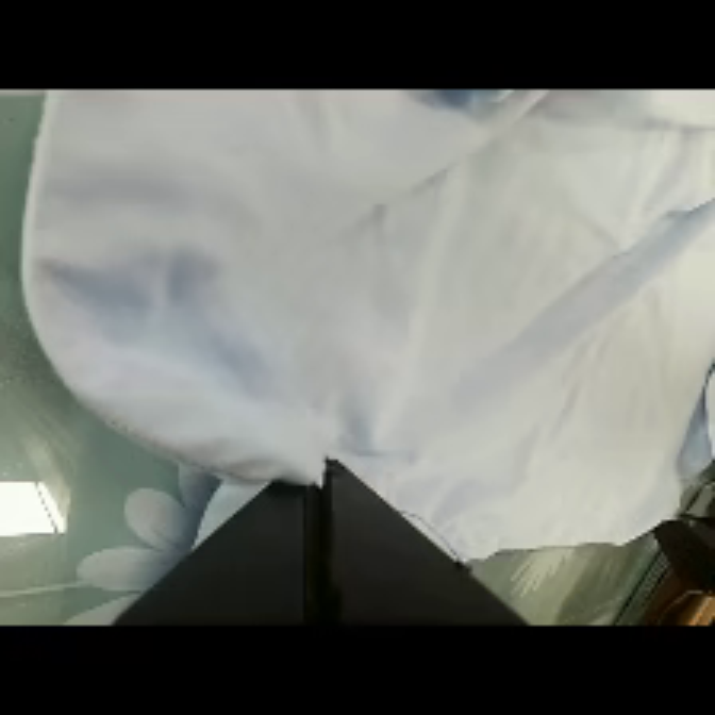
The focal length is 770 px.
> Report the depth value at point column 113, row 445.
194 mm
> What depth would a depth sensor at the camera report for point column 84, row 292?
165 mm
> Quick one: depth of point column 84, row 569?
204 mm
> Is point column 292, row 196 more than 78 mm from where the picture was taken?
yes
